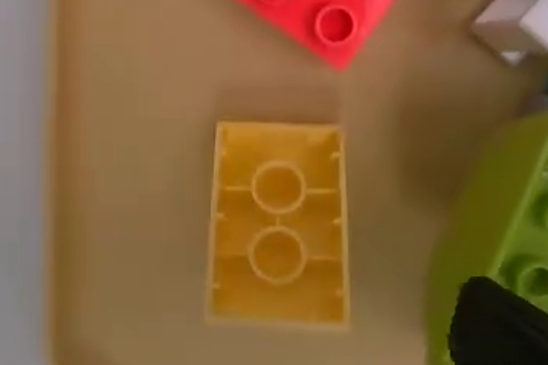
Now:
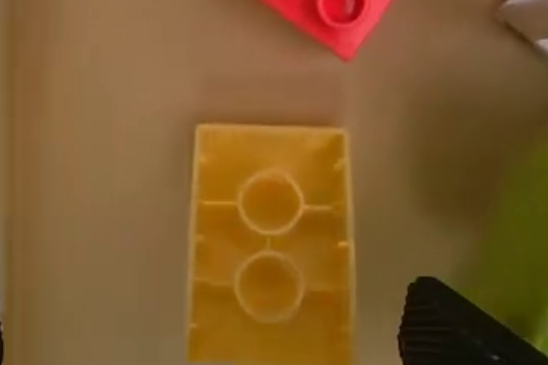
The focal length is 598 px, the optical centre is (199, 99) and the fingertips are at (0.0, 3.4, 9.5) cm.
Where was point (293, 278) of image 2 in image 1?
[297, 248]
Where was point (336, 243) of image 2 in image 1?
[332, 220]
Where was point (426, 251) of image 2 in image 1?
[410, 227]
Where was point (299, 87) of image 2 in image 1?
[302, 93]
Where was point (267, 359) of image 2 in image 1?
[276, 313]
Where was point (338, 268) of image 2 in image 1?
[333, 240]
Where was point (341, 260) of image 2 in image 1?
[336, 234]
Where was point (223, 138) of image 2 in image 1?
[239, 134]
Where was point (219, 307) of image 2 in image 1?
[236, 272]
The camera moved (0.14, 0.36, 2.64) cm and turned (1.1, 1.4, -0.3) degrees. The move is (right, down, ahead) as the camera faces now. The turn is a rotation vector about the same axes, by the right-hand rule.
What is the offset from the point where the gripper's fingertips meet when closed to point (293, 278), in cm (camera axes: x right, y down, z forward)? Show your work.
In image 1: (297, 248)
Lens distortion: small
With the camera's turn undone = (297, 248) rotated by (-1.1, -1.4, 0.3) degrees = (282, 260)
Parallax in y = 260 - 278 = -18 px
Pixels from centre = 260 - 99 = 161 px
Depth = (focal length * move down - pixels from centre * move ahead) / parallax = (598 * 0.36 - 161 * 2.64) / (-18) = (215.28 - 425.04) / (-18) = -209.76 / (-18) = 11.7 cm
Right of the camera = (x - centre x) * depth / focal length = (293 - 199) * 11.7 / 598 = 1.8 cm
Down from the camera = (y - centre y) * depth / focal length = (278 - 99) * 11.7 / 598 = 3.5 cm
Offset = (right, down, depth) - fingertips = (1.8, 3.5, 11.7) - (0.0, 3.4, 9.5) = (1.8, 0.1, 2.2) cm
Is that point where the fingertips would close? no
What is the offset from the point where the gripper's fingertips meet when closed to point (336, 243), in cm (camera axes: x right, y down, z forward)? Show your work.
In image 1: (332, 220)
Lens distortion: small
With the camera's turn undone = (332, 220) rotated by (-1.1, -1.4, 0.3) degrees = (317, 232)
Parallax in x = 317 - 336 = -19 px
Pixels from centre = 317 - 199 = 118 px
Depth = (focal length * move right - pixels from centre * move ahead) / parallax = (598 * 0.14 - 118 * 2.64) / (-19) = (83.72 - 311.52) / (-19) = -227.8 / (-19) = 12.0 cm
Right of the camera = (x - centre x) * depth / focal length = (336 - 199) * 12.0 / 598 = 2.7 cm
Down from the camera = (y - centre y) * depth / focal length = (243 - 99) * 12.0 / 598 = 2.9 cm
Offset = (right, down, depth) - fingertips = (2.7, 2.9, 12.0) - (0.0, 3.4, 9.5) = (2.7, -0.5, 2.5) cm
Is that point where the fingertips would close? no
